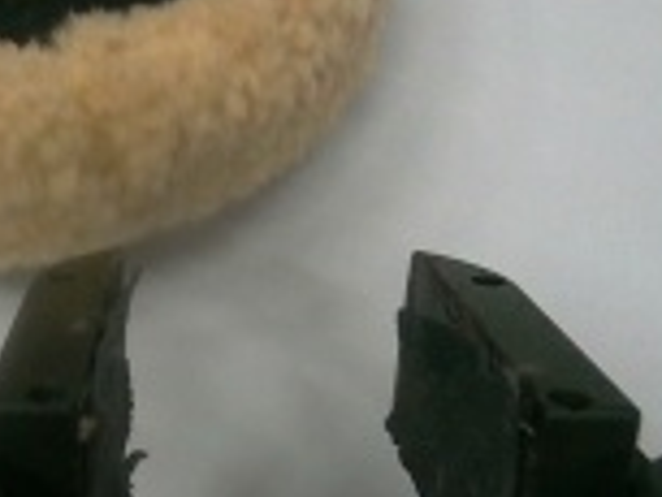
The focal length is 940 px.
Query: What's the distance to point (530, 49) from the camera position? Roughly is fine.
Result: Around 18 centimetres.
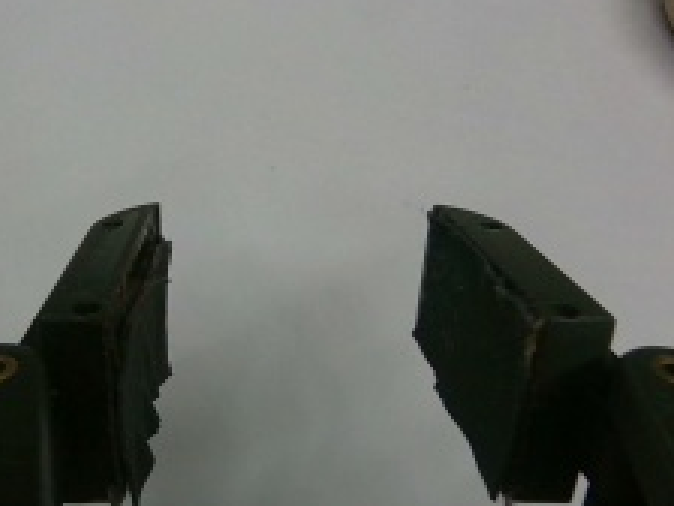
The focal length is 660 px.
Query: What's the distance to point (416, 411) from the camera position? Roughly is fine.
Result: Around 16 centimetres.
